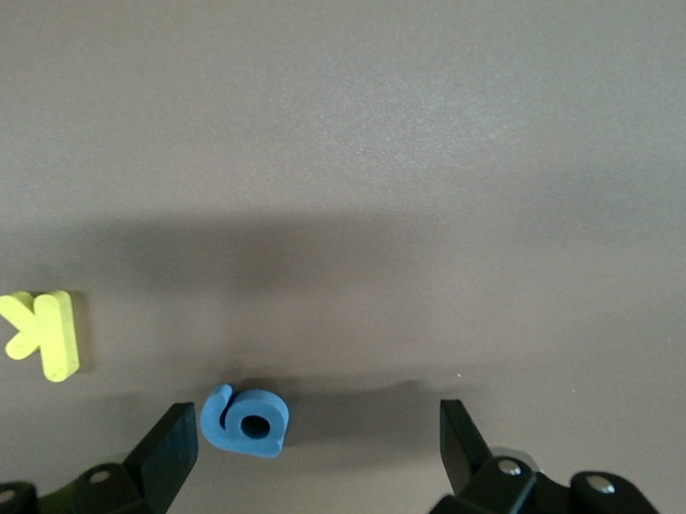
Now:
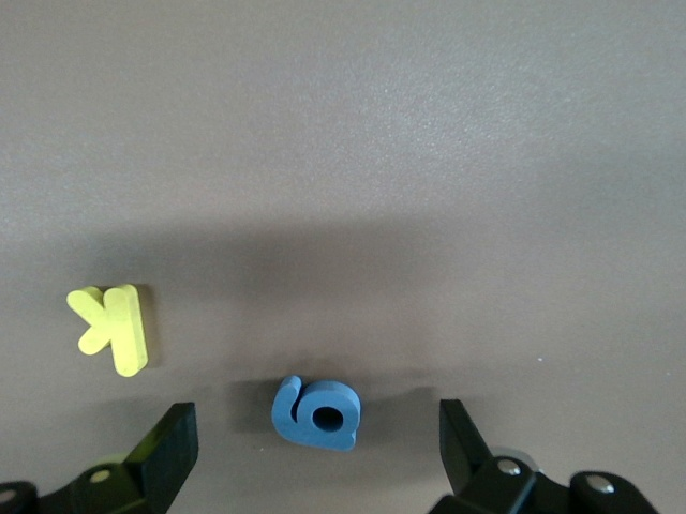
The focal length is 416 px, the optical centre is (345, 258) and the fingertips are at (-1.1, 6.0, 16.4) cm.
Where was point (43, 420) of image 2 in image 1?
out of view
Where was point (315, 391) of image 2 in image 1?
[244, 400]
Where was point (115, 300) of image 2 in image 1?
[45, 306]
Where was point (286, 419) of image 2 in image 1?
[215, 426]
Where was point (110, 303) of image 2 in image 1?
[41, 309]
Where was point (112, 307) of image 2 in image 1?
[42, 313]
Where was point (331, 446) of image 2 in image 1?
[258, 452]
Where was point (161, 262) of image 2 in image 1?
[97, 269]
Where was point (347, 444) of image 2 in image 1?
[273, 451]
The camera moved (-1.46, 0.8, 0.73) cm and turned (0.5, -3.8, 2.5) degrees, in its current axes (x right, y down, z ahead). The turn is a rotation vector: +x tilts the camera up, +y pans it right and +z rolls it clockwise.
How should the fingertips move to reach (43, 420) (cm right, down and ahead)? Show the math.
Same point in image 1: out of view, so can't triangulate
Depth by eye ≈ 16.1 cm
Right of the camera = (x - centre x) · depth / focal length = (43 - 345) · 16.1 / 416 = -11.7 cm
Down from the camera = (y - centre y) · depth / focal length = (420 - 258) · 16.1 / 416 = 6.3 cm
Offset = (right, down, depth) - fingertips = (-11.7, 6.3, 16.1) - (-1.1, 6.0, 16.4) = (-10.6, 0.3, -0.3) cm
Would the fingertips close on that exact spot? no
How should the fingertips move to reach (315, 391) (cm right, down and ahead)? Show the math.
Same point in image 1: (244, 400)
Lens distortion: small
Without the rotation = (244, 400) rotated by (-0.5, 3.8, -2.5) degrees = (279, 406)
Disparity in x = 279 - 315 = -36 px
Pixels from centre = 279 - 345 = -66 px
Depth = (focal length · move right - pixels from centre · move ahead) / disparity = (416 · (-1.46) - (-66) · 0.73) / (-36) = (-607.36 - (-48.18)) / (-36) = -559.18 / (-36) = 15.5 cm
Right of the camera = (x - centre x) · depth / focal length = (315 - 345) · 15.5 / 416 = -1.1 cm
Down from the camera = (y - centre y) · depth / focal length = (391 - 258) · 15.5 / 416 = 5.0 cm
Offset = (right, down, depth) - fingertips = (-1.1, 5.0, 15.5) - (-1.1, 6.0, 16.4) = (0.0, -1.0, -0.9) cm
Would the fingertips close on that exact spot? maybe
